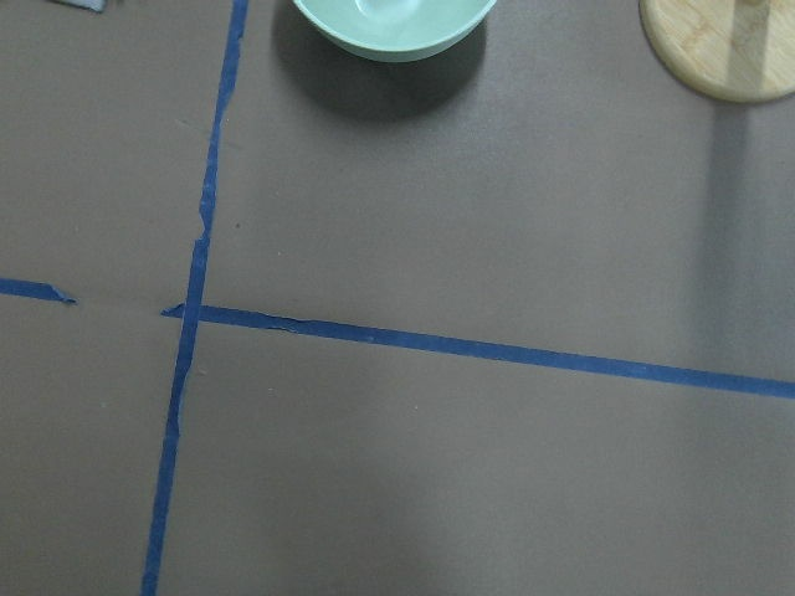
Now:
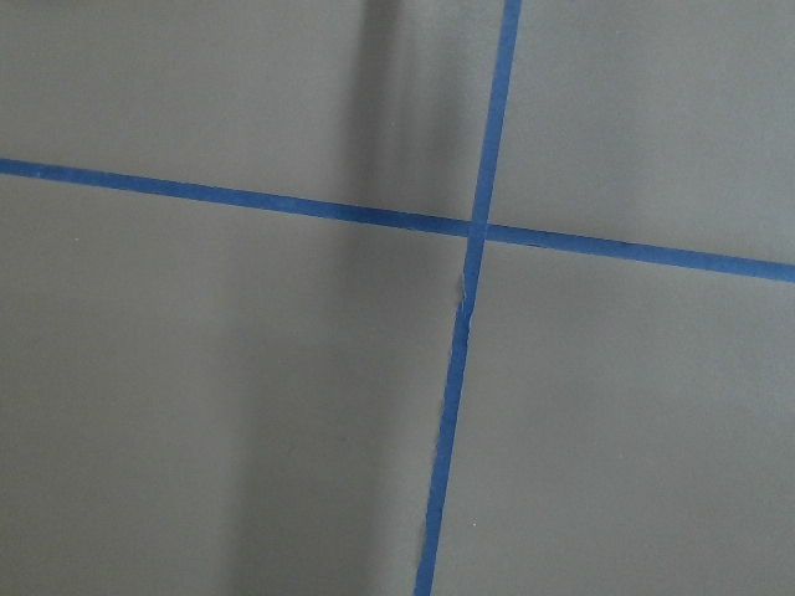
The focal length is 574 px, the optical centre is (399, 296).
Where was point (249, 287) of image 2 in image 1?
[603, 455]
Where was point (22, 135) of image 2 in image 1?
[352, 298]
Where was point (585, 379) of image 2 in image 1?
out of view
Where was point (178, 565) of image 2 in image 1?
out of view
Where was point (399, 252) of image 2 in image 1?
[754, 417]
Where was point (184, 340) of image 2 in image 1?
[538, 511]
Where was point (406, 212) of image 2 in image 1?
[759, 378]
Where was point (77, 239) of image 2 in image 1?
[418, 407]
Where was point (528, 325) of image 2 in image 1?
out of view
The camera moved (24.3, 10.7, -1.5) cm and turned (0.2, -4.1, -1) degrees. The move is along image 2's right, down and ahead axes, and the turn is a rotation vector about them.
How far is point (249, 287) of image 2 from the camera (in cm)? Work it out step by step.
Match in image 1: (603, 455)
Lens distortion: small
With the camera's turn undone = (603, 455) rotated by (-0.2, 4.1, 1) degrees = (648, 466)
Shift in x = 648 − 249 = 399 px
Pixels from centre = 648 − 399 = 249 px
Depth = (focal length × move right − pixels from centre × move ahead) ÷ shift = (574 × 24.3 − 249 × (-1.5)) ÷ 399 = (13948.2 − (-373.5)) ÷ 399 = 14321.7 ÷ 399 = 35.9 cm
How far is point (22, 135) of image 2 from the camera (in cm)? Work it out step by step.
Match in image 1: (352, 298)
Lens distortion: small
With the camera's turn undone = (352, 298) rotated by (-0.2, 4.1, 1) degrees = (393, 300)
Shift in x = 393 − 22 = 371 px
Pixels from centre = 393 − 399 = -6 px
Depth = (focal length × move right − pixels from centre × move ahead) ÷ shift = (574 × 24.3 − (-6) × (-1.5)) ÷ 371 = (13948.2 − 9) ÷ 371 = 13939.2 ÷ 371 = 37.6 cm
